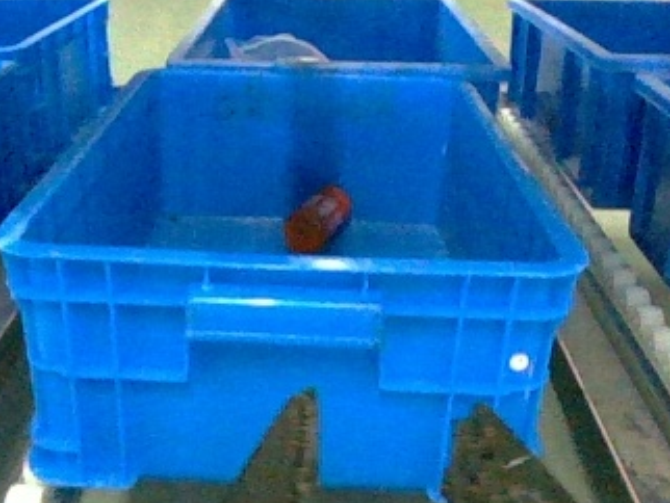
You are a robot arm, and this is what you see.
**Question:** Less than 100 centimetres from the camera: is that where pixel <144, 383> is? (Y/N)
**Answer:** Y.

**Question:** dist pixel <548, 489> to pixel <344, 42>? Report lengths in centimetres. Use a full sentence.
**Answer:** The Euclidean distance from pixel <548, 489> to pixel <344, 42> measures 122 centimetres.

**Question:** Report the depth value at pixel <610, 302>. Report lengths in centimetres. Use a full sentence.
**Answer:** Along the camera's viewing axis, pixel <610, 302> is 80 centimetres out.

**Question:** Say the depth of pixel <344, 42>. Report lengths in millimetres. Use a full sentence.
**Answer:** From the lens, pixel <344, 42> is about 1254 millimetres away.

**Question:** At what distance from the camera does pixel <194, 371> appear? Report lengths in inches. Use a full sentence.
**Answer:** From the lens, pixel <194, 371> is about 19 inches away.

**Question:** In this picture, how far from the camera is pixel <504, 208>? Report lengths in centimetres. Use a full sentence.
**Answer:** Measured from the camera, pixel <504, 208> is 59 centimetres away.

